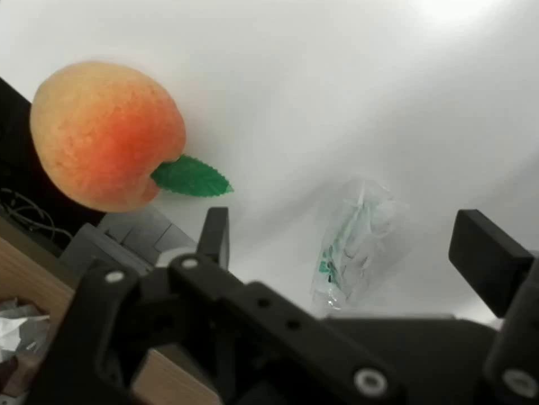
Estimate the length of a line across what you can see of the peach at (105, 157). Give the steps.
Physical span: about 8.3 cm
Edges: (59, 189), (178, 108)
Apparent span = sqrt((178 - 59)^2 + (189 - 108)^2) = 144 px
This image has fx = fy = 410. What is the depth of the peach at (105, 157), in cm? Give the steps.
Depth = focal length * physical span / apparent span = 410 * 8.3 / 144 = 23.6 cm
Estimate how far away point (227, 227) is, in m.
0.143
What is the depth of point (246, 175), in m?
0.270
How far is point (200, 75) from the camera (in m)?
0.251
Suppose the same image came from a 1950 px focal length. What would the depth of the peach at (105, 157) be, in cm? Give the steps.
Depth = focal length * physical span / apparent span = 1950 * 8.3 / 144 = 112.4 cm
